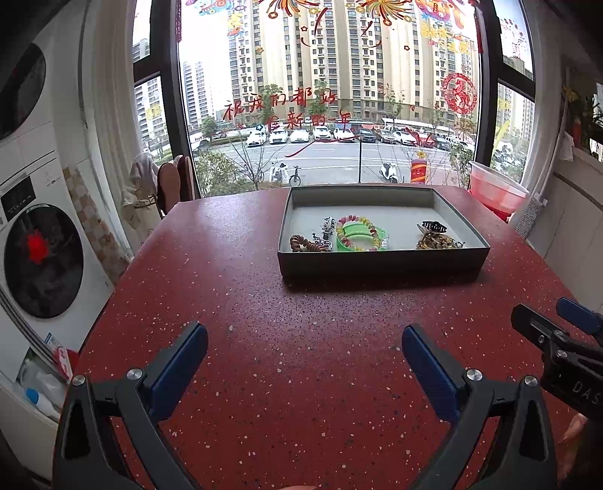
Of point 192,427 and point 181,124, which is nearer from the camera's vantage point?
point 192,427

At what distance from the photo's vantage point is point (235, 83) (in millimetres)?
879

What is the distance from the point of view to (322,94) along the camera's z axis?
3.044 ft

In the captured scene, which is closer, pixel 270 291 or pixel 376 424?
pixel 376 424

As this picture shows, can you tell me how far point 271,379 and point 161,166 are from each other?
3.094 ft

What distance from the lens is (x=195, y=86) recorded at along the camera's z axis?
86.4 cm

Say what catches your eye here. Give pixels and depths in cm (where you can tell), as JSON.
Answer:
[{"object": "shiny green bangle", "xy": [361, 237]}, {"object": "red speckled table", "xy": [234, 271], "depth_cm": 29.7}, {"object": "washer door", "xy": [43, 259]}, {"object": "grey tray", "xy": [383, 259], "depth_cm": 26.0}, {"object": "brown coil hair tie", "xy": [307, 244]}]

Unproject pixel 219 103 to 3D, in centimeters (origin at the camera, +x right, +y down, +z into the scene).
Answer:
(-43.1, -78.9, 93.9)

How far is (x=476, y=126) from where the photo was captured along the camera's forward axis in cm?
93.1

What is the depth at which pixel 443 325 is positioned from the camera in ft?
0.680

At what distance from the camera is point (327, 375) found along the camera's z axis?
18.0 cm

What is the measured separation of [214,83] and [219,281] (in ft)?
3.739

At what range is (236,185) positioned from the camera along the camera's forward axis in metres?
1.245

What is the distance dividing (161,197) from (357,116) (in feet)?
3.275

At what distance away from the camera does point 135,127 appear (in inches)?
31.49

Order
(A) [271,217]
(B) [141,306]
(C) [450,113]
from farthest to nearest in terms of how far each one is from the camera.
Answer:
(C) [450,113] → (A) [271,217] → (B) [141,306]

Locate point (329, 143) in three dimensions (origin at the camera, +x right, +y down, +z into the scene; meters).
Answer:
(0.131, -0.584, 1.088)

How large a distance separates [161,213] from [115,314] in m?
0.850
